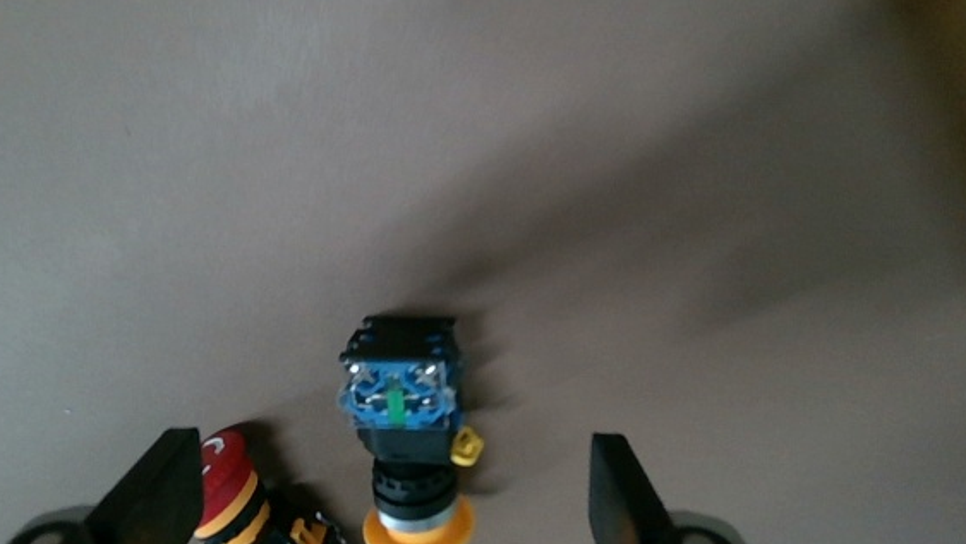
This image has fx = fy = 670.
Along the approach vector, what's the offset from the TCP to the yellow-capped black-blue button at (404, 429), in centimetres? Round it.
4 cm.

